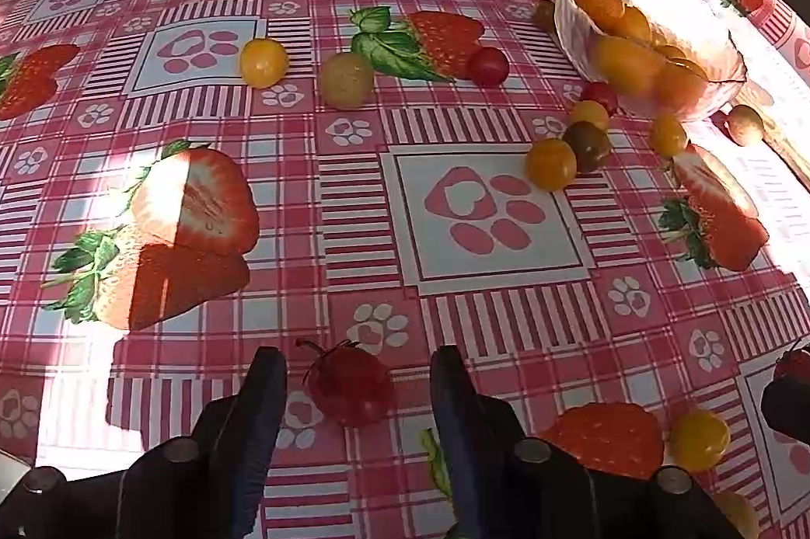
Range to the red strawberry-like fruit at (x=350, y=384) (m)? 0.129 m
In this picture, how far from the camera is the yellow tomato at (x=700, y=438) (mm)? 114 mm
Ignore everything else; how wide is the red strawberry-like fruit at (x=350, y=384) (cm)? 2.6 cm
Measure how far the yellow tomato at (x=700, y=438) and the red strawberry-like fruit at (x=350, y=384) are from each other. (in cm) 11.4 cm
